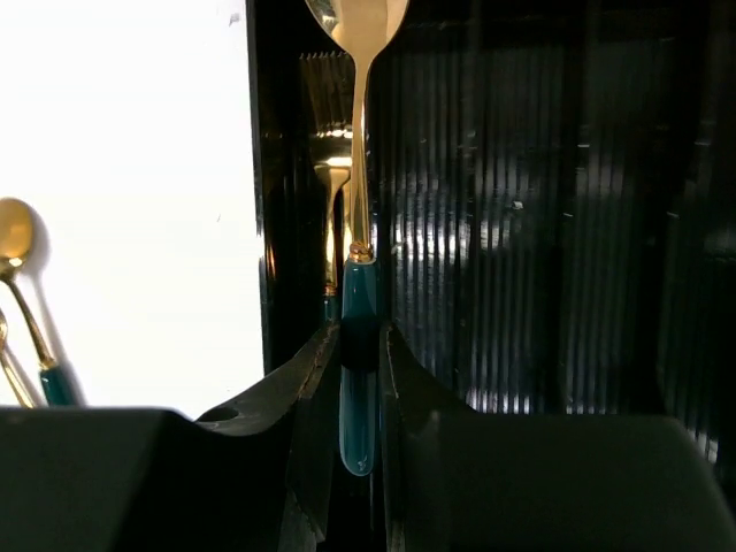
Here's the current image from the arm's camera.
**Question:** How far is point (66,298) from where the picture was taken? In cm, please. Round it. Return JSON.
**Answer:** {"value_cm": 26}

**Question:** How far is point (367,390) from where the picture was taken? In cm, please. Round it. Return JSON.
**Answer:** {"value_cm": 15}

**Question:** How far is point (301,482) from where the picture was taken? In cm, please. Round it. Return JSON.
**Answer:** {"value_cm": 7}

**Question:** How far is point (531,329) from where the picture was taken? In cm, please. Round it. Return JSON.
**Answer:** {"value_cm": 21}

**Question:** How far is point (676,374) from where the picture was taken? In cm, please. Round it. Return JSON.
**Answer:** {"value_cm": 20}

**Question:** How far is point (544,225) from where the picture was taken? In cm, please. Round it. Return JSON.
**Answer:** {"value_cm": 21}

